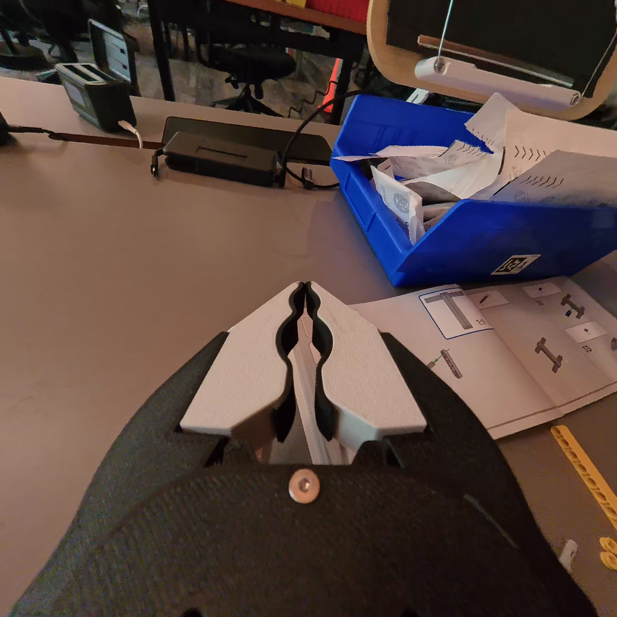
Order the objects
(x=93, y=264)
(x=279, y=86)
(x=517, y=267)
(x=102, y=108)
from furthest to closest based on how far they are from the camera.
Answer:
(x=279, y=86) > (x=102, y=108) > (x=517, y=267) > (x=93, y=264)

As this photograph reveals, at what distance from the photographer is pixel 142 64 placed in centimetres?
258.0

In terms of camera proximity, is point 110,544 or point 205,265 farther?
point 205,265

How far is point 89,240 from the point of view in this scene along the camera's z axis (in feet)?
0.743

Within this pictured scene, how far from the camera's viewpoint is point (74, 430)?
0.471ft

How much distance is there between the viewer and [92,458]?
13.8cm

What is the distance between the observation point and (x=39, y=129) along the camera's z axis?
29.5 centimetres

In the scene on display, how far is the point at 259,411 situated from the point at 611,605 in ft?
0.757

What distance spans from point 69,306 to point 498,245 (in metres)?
0.346

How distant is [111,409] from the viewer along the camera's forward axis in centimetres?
15.2

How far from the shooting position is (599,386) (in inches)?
8.78

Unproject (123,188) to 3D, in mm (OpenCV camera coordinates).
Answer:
(-195, -126, 277)

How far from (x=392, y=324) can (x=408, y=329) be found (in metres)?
0.014

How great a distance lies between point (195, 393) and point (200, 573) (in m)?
0.040

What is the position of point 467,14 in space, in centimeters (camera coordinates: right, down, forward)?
(16.2, -29.7, 26.4)

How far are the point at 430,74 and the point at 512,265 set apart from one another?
0.721 feet

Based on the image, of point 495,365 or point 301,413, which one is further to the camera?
point 495,365

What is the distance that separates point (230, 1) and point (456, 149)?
148.6 centimetres

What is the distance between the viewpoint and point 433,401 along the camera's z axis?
7.1cm

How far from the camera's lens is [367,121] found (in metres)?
0.309

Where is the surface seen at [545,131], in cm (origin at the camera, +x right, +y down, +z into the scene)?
(16.9, -12.5, 18.4)

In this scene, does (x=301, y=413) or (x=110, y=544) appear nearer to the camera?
(x=110, y=544)

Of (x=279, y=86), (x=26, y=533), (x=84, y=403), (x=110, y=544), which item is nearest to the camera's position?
(x=110, y=544)
